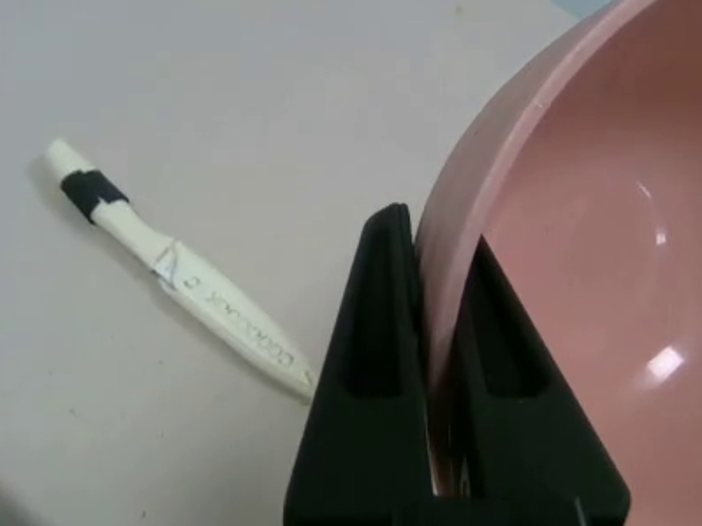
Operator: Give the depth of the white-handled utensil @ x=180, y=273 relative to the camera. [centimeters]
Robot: 29.6 centimetres
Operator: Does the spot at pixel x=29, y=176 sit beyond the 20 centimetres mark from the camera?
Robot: Yep
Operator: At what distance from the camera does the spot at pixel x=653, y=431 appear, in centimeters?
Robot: 15.1 centimetres
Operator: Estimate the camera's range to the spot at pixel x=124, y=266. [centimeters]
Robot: 30.3 centimetres
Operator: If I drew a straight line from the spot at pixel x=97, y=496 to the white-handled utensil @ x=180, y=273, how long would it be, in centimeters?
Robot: 11.0 centimetres
